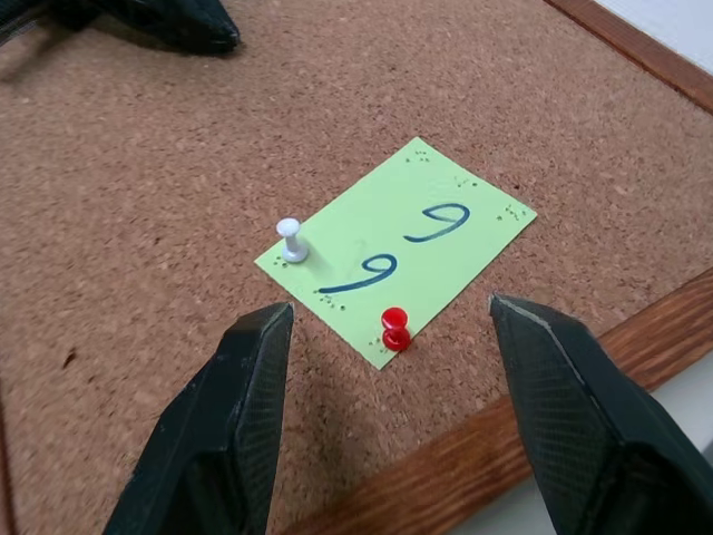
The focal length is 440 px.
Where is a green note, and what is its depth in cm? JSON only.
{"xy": [400, 249], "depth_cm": 14.0}
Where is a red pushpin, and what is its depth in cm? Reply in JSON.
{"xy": [393, 328], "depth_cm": 12.2}
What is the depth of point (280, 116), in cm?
17.0
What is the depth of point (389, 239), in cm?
14.2
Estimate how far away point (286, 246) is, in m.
0.134
